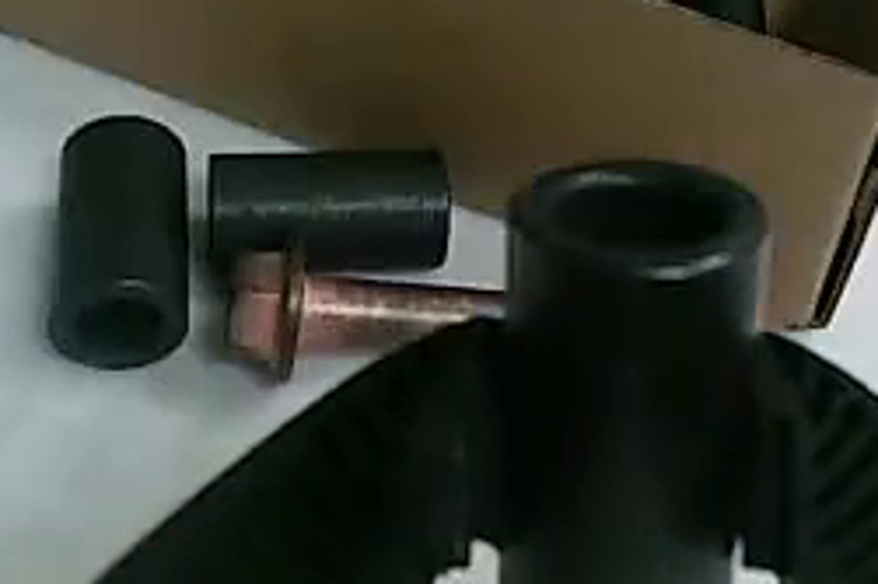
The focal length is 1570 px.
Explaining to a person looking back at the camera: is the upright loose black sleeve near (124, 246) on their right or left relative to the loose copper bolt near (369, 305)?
right

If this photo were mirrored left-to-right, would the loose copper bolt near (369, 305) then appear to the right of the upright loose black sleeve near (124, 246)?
no

